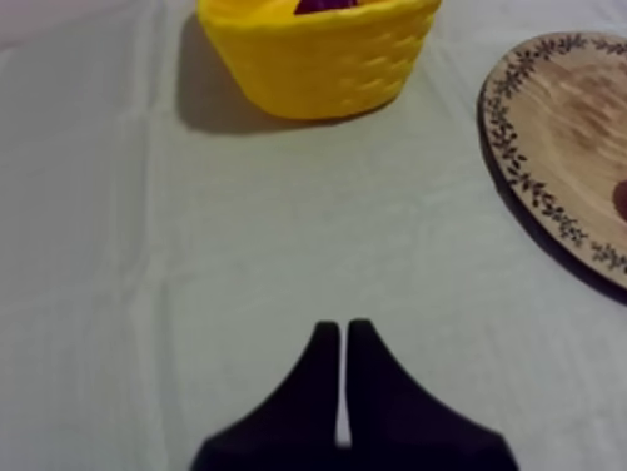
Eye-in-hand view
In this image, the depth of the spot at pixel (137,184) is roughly 38.3 cm.
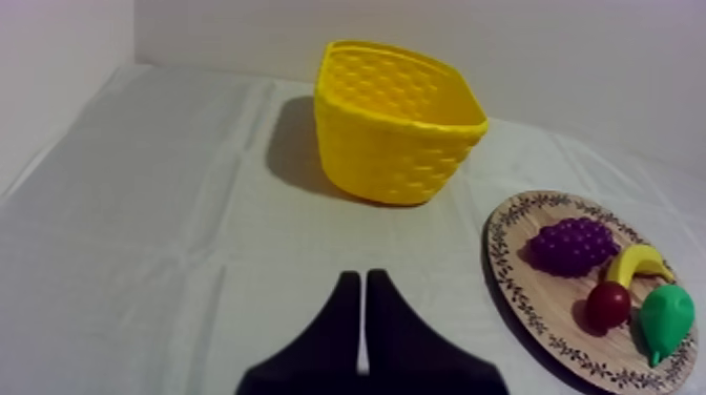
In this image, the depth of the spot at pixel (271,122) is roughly 54.8 cm.
